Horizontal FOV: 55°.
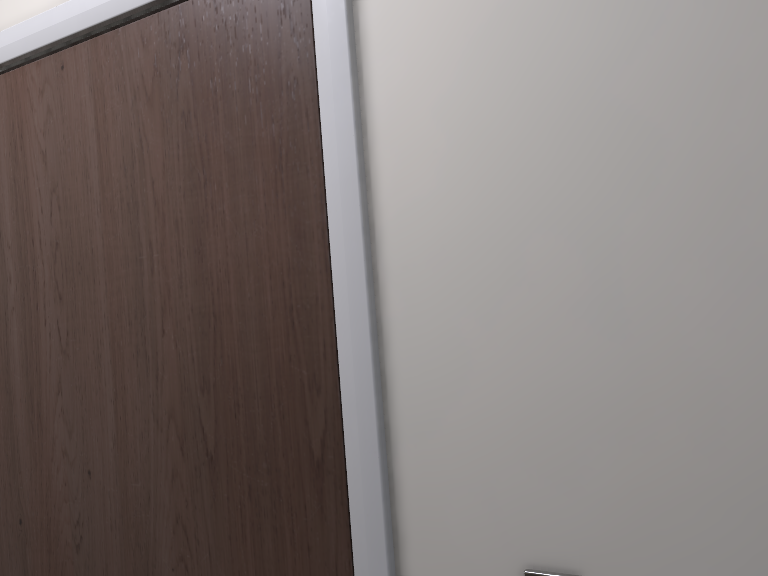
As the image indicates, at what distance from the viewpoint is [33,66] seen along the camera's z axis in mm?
1163

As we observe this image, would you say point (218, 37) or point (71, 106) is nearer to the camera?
point (218, 37)

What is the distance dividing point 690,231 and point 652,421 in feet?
0.582

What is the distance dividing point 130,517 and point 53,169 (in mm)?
543

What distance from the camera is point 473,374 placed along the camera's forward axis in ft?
2.534

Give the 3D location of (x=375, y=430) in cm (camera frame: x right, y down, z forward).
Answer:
(-1.0, 16.0, 82.1)

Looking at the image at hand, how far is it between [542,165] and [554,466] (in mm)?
299

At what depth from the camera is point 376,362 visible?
0.828 meters

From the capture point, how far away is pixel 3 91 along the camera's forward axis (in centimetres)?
120.7

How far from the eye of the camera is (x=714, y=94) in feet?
2.118

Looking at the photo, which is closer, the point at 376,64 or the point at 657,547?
the point at 657,547

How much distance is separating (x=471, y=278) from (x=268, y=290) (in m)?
0.279

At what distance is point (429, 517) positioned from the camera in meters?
0.803

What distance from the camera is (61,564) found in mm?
1151

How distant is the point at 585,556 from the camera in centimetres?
71.4

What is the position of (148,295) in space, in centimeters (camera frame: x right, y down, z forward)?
(-33.2, 1.1, 103.4)

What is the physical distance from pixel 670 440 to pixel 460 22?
468 mm

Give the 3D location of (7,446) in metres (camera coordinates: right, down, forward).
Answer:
(-0.627, 0.264, 1.221)

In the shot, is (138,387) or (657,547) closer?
(657,547)

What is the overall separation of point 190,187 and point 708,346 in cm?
67.0

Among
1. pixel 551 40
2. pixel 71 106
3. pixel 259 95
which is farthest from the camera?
pixel 71 106

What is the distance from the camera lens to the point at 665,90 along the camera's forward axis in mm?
667

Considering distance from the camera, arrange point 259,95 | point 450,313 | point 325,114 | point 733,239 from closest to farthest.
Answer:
point 733,239
point 450,313
point 325,114
point 259,95
